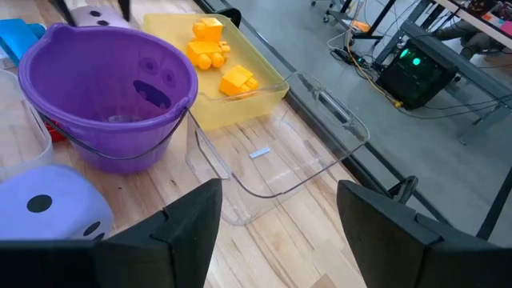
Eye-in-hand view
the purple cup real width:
16.3 cm
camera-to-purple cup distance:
36.3 cm
